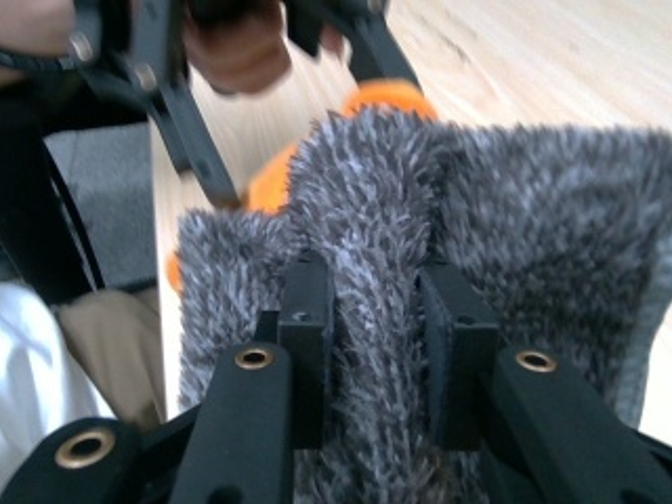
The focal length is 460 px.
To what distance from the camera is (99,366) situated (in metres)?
0.321

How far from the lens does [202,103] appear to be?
37.9cm

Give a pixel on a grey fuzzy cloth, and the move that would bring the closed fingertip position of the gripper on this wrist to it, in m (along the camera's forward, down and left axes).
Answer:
(465, 221), offset (-0.022, -0.015, -0.020)

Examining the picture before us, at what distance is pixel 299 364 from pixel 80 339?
12.68 inches

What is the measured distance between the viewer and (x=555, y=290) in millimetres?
91

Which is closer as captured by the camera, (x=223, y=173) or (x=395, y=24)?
(x=223, y=173)

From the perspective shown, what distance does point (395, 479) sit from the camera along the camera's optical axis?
0.076m

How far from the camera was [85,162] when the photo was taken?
59.59 inches

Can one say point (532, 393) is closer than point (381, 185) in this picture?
Yes

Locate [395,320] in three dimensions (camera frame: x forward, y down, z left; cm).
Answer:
(8.2, 1.2, -1.1)

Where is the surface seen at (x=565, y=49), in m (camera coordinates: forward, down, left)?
(0.369, -0.163, -0.184)

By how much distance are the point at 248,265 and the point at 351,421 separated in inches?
1.40

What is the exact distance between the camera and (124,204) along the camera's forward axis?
4.430 ft

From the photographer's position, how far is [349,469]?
0.079 meters

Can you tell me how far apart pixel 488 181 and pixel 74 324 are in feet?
1.140

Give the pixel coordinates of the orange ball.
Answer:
(383,99)

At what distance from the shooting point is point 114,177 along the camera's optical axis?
4.734 feet
